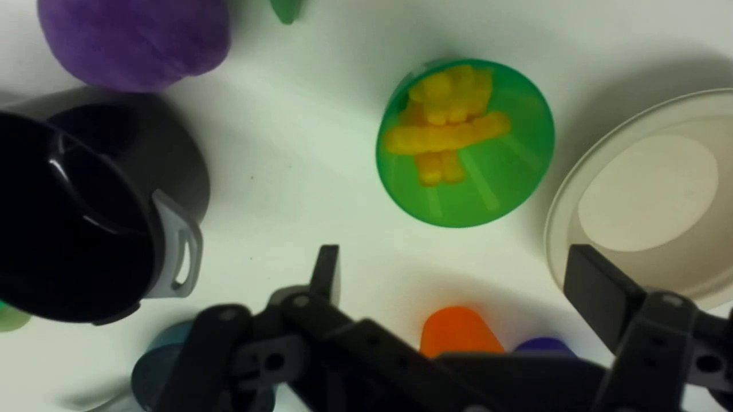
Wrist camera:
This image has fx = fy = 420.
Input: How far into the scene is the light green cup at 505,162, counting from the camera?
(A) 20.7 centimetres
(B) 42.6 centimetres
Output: A
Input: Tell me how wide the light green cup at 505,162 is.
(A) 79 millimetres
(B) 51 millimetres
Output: A
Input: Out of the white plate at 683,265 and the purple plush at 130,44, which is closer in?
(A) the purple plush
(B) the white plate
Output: A
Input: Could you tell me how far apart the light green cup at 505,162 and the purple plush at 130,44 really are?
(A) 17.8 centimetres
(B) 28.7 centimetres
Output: A
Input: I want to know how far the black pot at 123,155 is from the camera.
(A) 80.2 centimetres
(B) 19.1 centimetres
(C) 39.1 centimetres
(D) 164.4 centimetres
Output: B
